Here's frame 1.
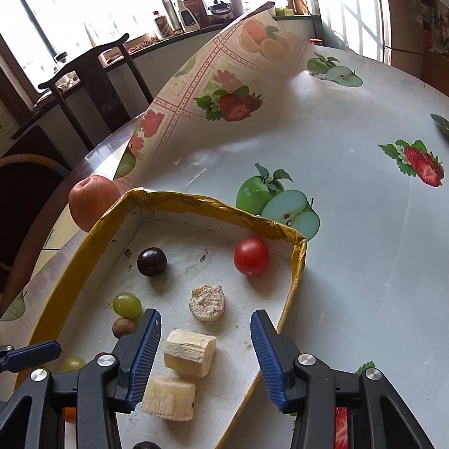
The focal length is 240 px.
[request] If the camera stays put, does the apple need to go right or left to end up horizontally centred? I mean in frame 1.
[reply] right
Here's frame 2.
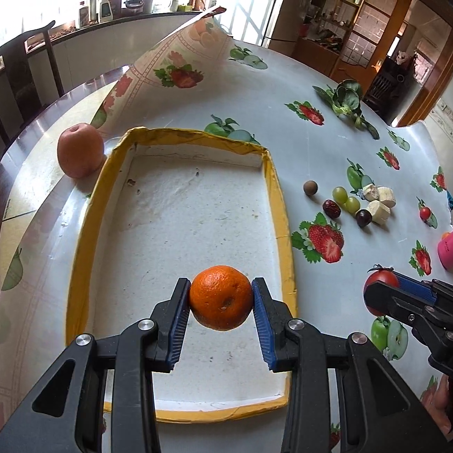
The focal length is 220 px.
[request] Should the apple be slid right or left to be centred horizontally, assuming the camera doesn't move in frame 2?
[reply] right
